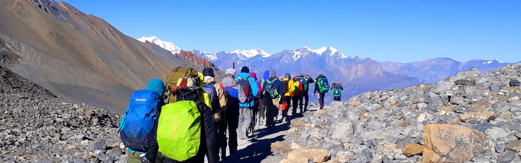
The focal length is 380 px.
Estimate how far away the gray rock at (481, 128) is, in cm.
598.0
